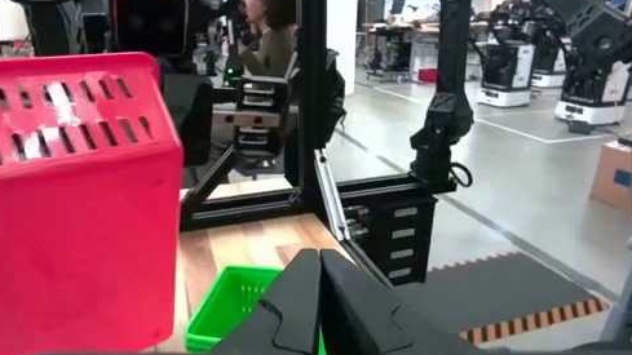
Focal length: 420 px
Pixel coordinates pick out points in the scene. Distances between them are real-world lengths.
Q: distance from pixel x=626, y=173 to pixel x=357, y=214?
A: 279.4 cm
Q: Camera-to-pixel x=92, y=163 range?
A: 12.9 cm
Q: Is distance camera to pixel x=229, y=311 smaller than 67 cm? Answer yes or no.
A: yes
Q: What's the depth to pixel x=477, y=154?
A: 392.6 cm
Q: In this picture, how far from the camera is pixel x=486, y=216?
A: 275.6 cm
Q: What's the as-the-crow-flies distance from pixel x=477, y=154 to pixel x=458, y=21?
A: 343.0 cm
